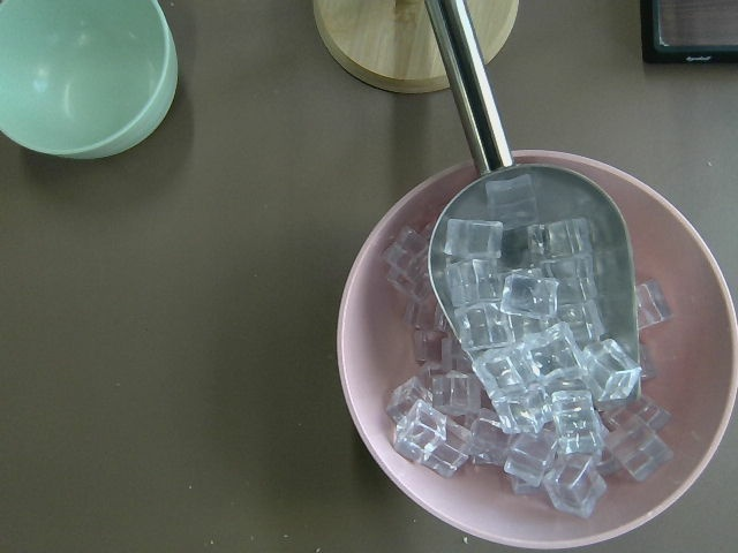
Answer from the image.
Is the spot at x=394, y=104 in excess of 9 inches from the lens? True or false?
True.
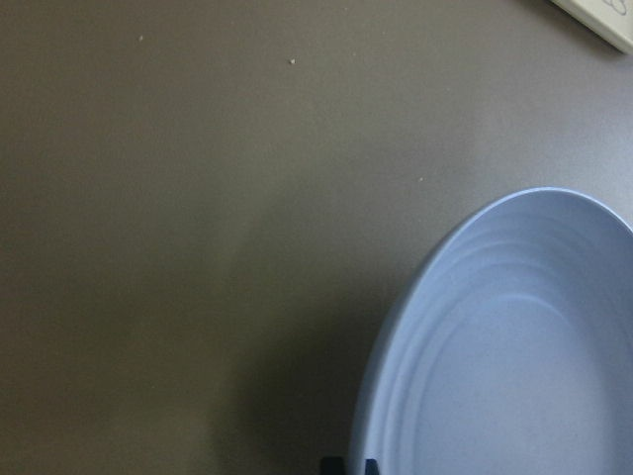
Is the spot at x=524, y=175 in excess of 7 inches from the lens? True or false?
True.
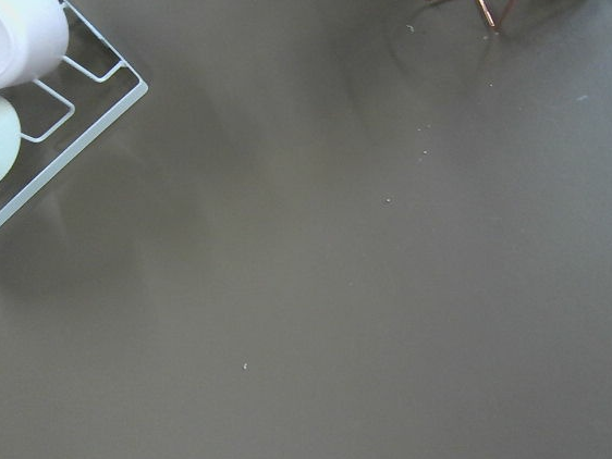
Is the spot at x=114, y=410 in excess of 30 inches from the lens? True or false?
False.
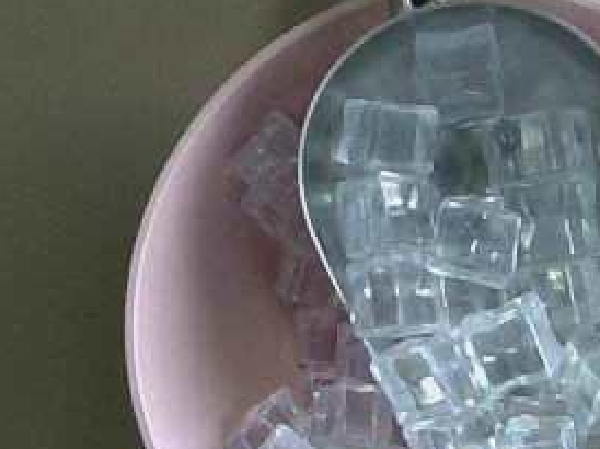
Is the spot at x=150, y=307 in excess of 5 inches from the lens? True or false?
True.
